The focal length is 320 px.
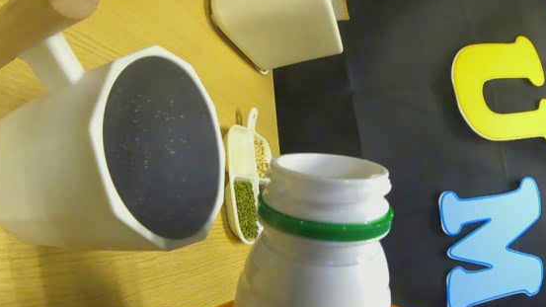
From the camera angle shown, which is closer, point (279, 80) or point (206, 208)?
point (206, 208)

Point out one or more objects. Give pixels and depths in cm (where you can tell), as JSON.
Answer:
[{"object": "light wooden cylindrical handle", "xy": [19, 24]}, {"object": "green neck ring", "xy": [325, 229]}, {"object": "cream-coloured toaster", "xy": [273, 13], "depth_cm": 35.7}]

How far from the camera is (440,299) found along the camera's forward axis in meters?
0.606

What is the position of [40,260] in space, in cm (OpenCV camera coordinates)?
(-12.2, 5.8, 12.6)

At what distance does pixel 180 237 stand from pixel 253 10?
1.097 feet

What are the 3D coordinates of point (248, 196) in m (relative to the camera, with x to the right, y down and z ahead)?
(-0.028, 0.056, 0.361)

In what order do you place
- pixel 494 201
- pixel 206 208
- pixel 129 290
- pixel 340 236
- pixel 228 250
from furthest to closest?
pixel 494 201, pixel 228 250, pixel 129 290, pixel 206 208, pixel 340 236

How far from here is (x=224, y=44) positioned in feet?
1.388

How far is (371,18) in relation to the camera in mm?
682

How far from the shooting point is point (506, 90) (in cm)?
59.4

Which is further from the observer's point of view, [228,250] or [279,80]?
[279,80]

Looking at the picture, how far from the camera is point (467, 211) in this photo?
604 millimetres

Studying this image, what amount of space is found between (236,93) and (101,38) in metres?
0.247

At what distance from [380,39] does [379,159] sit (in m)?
0.318

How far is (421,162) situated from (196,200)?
622 mm

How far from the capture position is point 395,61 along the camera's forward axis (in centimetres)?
66.5

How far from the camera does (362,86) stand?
2.239 feet

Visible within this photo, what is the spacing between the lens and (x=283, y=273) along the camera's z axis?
8.0 centimetres
